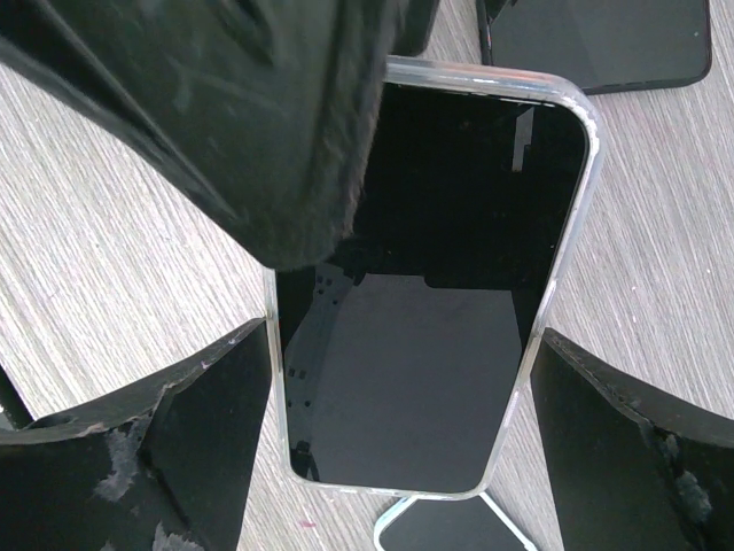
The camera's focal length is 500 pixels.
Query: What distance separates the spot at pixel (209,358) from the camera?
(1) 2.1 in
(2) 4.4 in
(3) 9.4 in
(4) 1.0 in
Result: 2
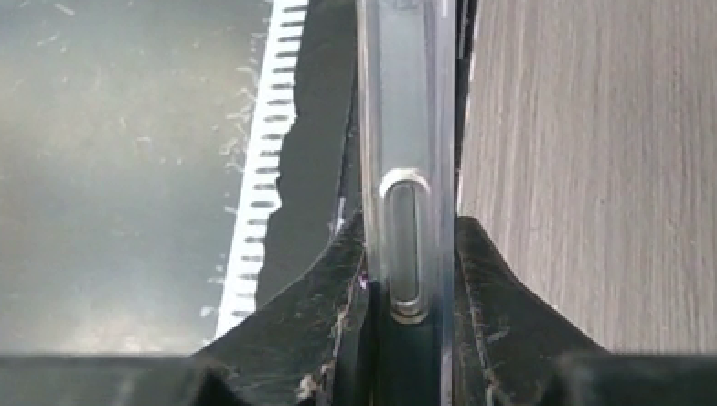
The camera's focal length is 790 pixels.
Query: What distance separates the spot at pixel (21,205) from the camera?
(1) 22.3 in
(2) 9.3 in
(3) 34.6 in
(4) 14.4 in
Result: 1
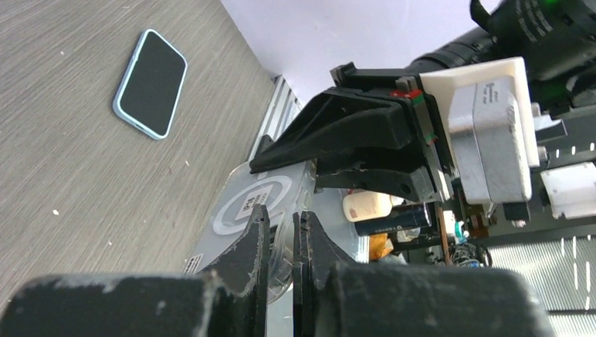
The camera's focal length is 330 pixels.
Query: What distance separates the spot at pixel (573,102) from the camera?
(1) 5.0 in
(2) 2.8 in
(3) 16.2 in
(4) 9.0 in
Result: 4
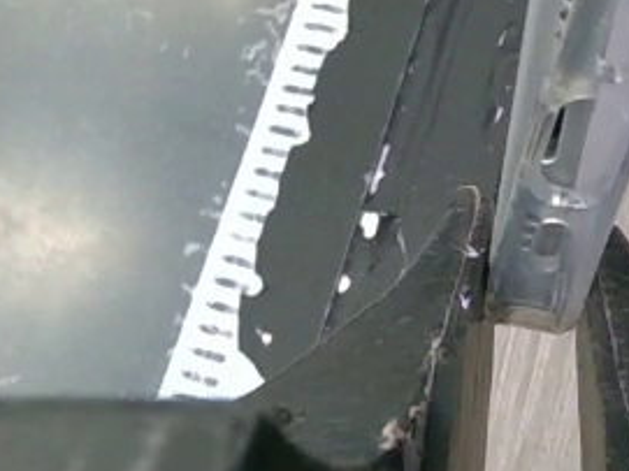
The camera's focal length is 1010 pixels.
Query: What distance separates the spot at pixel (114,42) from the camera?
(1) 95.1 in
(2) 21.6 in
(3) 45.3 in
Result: 2
